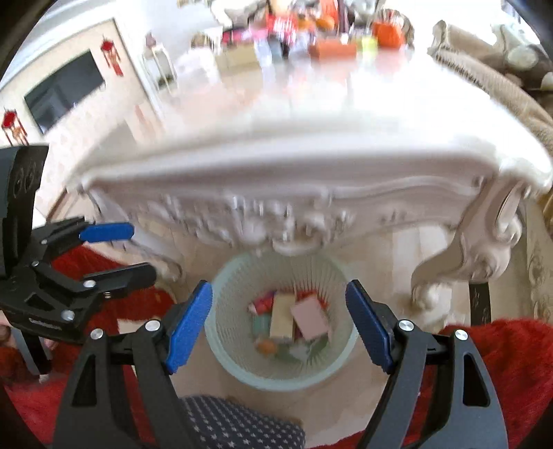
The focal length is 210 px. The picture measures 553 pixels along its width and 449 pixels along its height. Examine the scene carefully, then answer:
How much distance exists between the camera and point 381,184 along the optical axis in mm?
189

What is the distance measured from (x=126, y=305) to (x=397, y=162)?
50.3 cm

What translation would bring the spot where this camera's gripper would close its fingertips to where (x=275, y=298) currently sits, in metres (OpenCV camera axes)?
(-0.010, 0.111, 0.300)

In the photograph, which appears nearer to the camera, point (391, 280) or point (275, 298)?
point (275, 298)

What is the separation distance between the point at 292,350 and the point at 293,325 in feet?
0.213

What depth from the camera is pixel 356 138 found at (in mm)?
122

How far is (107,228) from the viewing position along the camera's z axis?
155mm

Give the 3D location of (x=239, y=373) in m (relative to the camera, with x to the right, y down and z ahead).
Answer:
(-0.061, 0.220, 0.261)

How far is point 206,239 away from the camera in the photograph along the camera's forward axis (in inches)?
12.87

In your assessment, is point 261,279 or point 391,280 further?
point 391,280

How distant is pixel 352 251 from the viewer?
1.889 feet

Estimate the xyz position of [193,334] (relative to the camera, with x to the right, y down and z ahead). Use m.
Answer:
(-0.037, 0.046, 0.077)

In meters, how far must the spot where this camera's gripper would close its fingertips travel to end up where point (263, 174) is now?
0.101

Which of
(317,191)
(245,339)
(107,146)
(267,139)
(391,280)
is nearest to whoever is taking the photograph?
(267,139)

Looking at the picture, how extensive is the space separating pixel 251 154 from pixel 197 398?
0.419 m

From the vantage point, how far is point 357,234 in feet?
0.846

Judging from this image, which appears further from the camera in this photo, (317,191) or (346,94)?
(317,191)

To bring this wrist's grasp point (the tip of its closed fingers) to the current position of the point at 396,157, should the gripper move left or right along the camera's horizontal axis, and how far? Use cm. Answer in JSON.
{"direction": "right", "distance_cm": 8.0}

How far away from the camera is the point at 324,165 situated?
13.8 cm

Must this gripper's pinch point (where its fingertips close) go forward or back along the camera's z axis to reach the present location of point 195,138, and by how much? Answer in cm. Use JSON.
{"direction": "forward", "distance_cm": 2.1}

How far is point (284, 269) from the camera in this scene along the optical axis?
426 mm

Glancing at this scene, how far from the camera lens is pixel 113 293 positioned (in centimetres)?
9.0

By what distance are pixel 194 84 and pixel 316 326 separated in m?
0.513

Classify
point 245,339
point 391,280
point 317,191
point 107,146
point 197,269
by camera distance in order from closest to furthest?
point 317,191 → point 107,146 → point 245,339 → point 391,280 → point 197,269

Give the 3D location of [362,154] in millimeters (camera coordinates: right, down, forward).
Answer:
(54, -48, 126)

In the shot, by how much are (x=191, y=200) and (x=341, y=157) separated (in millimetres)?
188

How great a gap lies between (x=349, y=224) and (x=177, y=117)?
0.777 feet
